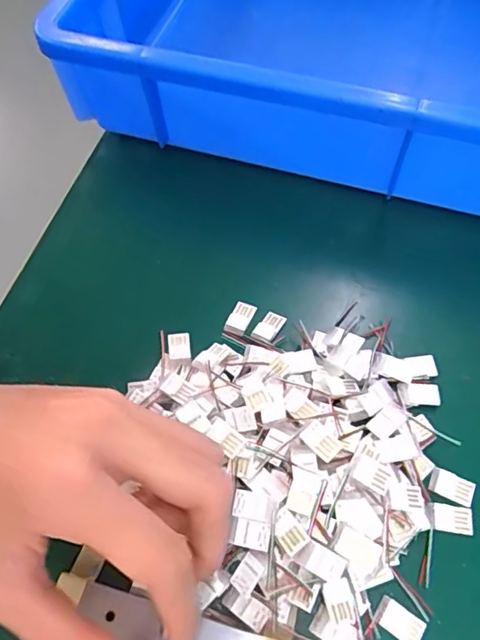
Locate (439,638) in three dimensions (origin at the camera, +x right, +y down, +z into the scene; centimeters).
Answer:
(8.3, 13.4, 22.2)

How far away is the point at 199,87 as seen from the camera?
284 millimetres

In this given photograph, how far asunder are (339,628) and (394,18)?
1.643ft

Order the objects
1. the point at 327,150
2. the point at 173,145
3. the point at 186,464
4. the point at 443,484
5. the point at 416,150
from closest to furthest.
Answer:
the point at 186,464 → the point at 443,484 → the point at 416,150 → the point at 327,150 → the point at 173,145

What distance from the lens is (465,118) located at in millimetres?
253

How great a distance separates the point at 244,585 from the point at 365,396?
0.103 metres

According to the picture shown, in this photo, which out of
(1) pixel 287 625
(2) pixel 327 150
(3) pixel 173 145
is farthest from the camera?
(3) pixel 173 145

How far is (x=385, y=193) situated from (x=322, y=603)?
0.229 metres

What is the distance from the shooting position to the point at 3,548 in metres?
0.175

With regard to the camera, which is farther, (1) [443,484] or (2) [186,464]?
(1) [443,484]

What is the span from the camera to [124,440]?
0.602 ft

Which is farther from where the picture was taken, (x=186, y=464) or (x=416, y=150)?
(x=416, y=150)

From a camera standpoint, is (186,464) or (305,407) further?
(305,407)

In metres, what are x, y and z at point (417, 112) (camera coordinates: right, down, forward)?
(0.087, -0.101, 0.259)

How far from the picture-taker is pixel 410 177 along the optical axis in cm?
30.3

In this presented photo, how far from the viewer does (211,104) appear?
0.974 ft

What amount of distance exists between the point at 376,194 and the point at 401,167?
0.035 m

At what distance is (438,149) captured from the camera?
27.1 centimetres

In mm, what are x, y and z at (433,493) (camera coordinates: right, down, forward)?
(90, 81, 248)

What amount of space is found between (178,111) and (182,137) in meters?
0.025

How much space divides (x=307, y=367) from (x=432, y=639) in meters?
0.129

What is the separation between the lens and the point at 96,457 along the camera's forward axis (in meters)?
0.173

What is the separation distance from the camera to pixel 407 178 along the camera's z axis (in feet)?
0.999
